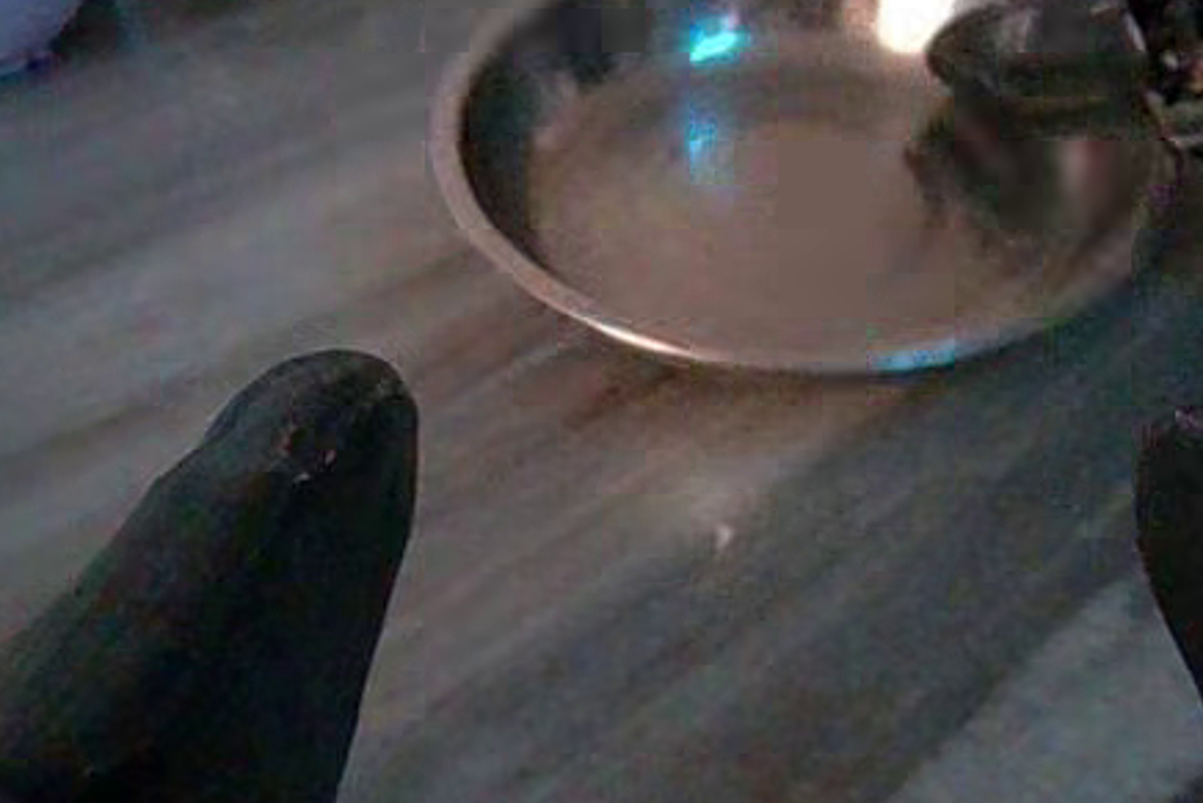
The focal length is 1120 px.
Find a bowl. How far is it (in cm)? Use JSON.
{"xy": [704, 147], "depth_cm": 29.4}
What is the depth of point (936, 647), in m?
0.166
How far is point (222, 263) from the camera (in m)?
0.296
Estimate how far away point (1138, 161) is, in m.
0.243
